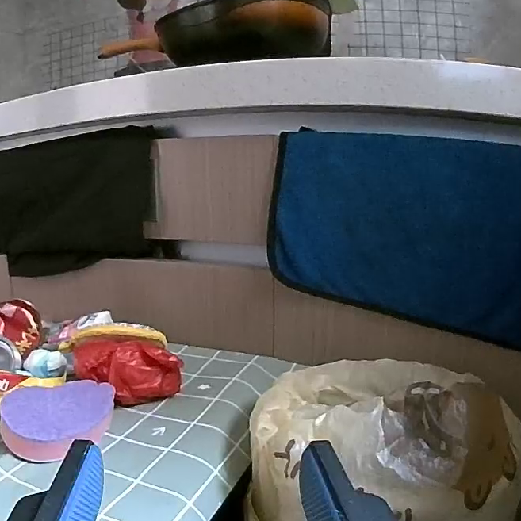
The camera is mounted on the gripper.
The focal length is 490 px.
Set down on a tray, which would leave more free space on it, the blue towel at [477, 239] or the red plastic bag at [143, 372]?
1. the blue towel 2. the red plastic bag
2
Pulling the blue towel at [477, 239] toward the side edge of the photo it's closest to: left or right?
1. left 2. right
2
